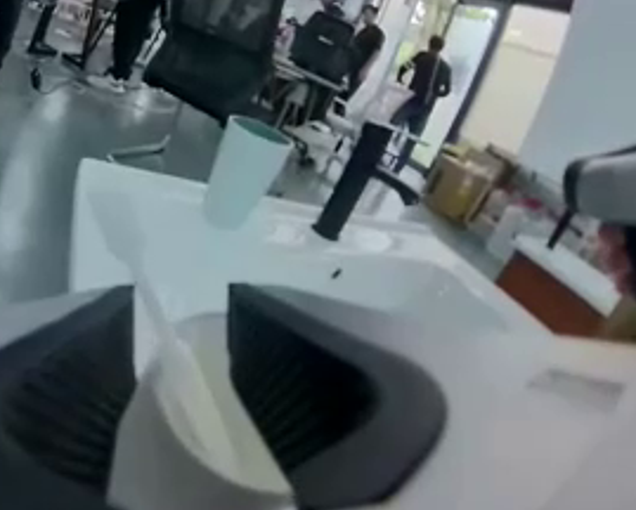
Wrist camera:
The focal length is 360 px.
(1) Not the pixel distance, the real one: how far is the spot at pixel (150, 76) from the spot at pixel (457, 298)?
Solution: The distance from the spot at pixel (150, 76) to the spot at pixel (457, 298) is 1167mm.
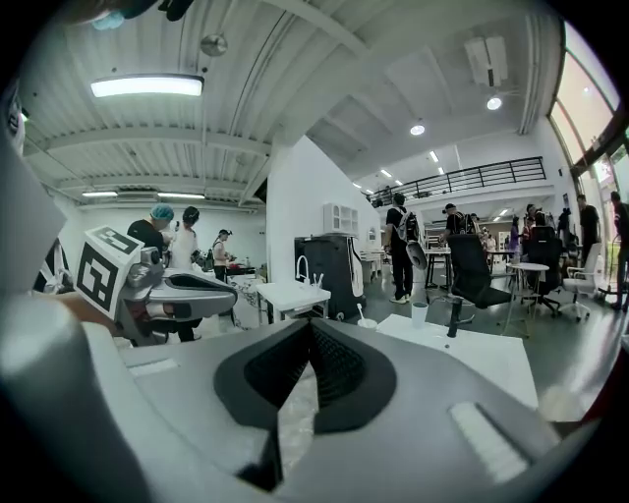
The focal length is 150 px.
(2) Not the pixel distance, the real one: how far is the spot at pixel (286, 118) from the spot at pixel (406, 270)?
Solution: The distance from the spot at pixel (286, 118) to the spot at pixel (406, 270) is 2794mm.
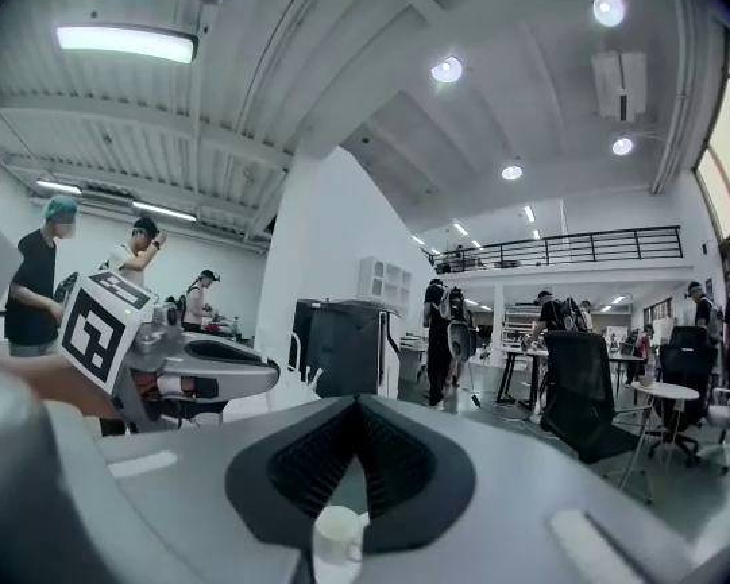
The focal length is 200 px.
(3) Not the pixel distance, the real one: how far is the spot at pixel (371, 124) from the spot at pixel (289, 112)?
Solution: The distance from the spot at pixel (371, 124) to the spot at pixel (289, 112) is 3635mm.
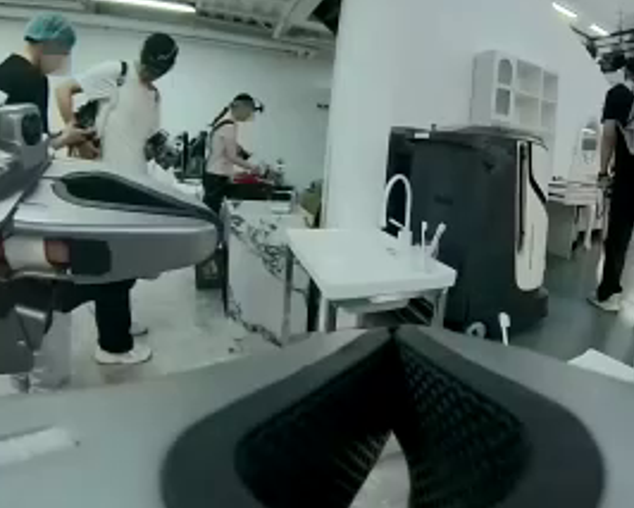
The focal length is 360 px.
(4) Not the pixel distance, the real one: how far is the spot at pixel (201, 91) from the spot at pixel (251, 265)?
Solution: The distance from the spot at pixel (201, 91) to the spot at pixel (251, 265) is 3340mm.
